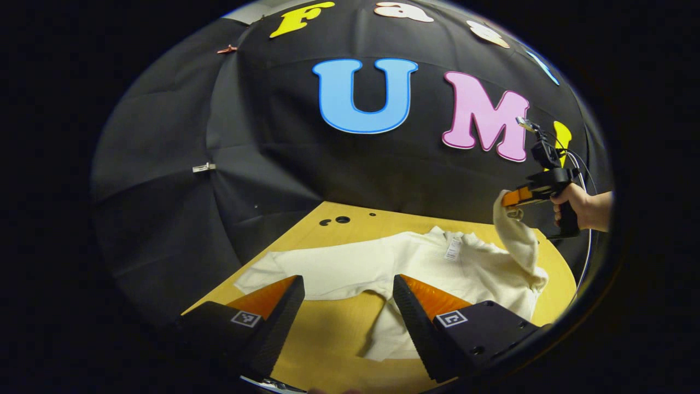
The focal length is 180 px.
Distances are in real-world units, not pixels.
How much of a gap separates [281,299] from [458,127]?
60.9 centimetres

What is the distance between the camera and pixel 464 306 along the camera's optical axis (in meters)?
0.07

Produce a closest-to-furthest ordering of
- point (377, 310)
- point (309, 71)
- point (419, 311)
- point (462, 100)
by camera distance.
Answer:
point (419, 311), point (377, 310), point (462, 100), point (309, 71)

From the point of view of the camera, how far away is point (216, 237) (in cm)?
55.5

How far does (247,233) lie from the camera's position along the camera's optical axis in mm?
673

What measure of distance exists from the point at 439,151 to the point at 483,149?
162 millimetres

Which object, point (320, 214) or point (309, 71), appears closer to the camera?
point (309, 71)

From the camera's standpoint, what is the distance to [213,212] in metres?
0.55

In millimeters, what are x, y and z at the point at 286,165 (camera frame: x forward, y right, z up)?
(679, -261, 162)

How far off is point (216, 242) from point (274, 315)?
706mm

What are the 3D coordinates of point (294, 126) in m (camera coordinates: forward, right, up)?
(0.583, -0.206, 0.312)

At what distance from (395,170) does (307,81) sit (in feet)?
1.58

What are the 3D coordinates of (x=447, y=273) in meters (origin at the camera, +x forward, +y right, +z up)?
(0.336, 0.234, -0.200)

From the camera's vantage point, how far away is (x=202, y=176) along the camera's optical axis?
0.49 metres

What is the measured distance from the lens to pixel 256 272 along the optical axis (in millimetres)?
332

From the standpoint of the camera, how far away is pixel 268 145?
0.64 meters

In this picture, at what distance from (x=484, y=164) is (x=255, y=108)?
3.002ft

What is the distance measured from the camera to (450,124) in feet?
1.42

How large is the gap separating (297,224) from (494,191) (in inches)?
29.72

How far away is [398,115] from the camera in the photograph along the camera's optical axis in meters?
0.46

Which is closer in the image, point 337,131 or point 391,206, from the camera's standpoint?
point 337,131

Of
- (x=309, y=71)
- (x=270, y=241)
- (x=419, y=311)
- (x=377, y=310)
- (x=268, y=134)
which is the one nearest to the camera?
(x=419, y=311)

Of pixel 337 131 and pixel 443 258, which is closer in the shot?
pixel 443 258
